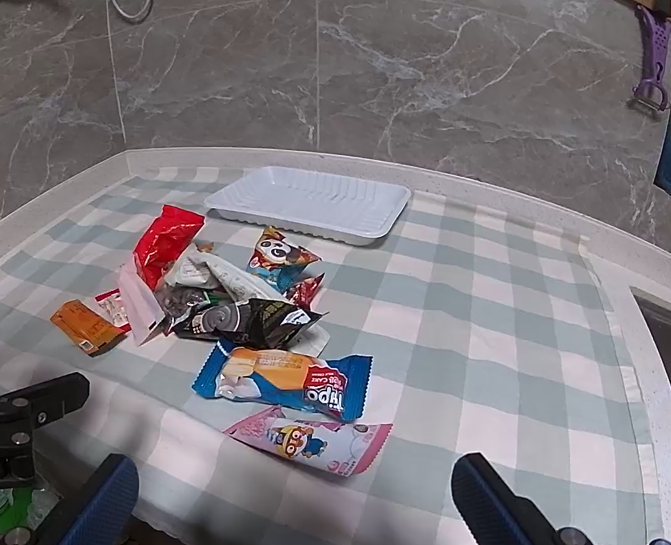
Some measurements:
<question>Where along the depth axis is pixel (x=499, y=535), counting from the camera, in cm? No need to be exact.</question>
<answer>7</answer>
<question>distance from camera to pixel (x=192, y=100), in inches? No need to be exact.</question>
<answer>26</answer>
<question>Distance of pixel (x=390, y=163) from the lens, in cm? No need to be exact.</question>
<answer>62</answer>
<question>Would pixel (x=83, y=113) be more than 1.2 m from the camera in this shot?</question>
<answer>No</answer>
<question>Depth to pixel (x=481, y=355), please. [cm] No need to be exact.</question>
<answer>32</answer>
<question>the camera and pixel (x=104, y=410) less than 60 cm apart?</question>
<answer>Yes</answer>
